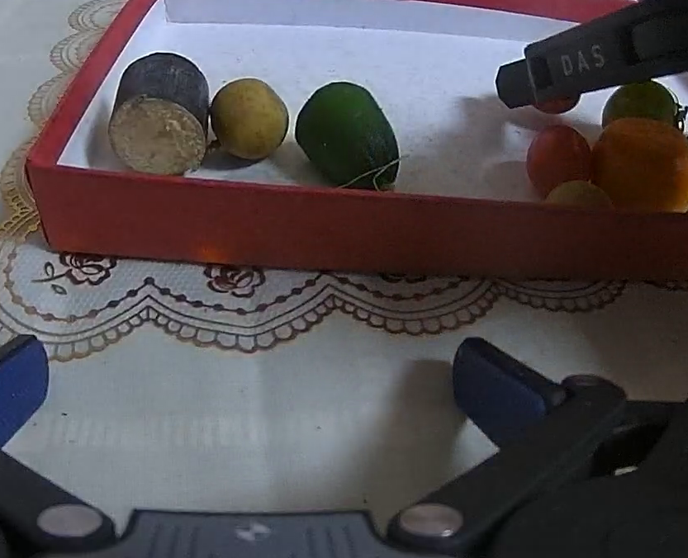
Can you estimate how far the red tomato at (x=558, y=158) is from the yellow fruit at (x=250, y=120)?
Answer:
about 107 mm
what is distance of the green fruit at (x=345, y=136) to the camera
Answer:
about 192 mm
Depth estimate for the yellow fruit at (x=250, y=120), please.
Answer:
about 195 mm
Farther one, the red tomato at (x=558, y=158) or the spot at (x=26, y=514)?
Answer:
the red tomato at (x=558, y=158)
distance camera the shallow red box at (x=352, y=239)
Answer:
about 171 mm
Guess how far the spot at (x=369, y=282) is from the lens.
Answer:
about 181 mm
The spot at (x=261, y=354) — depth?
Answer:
about 160 mm
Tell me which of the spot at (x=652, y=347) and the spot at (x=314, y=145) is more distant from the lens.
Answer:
the spot at (x=314, y=145)
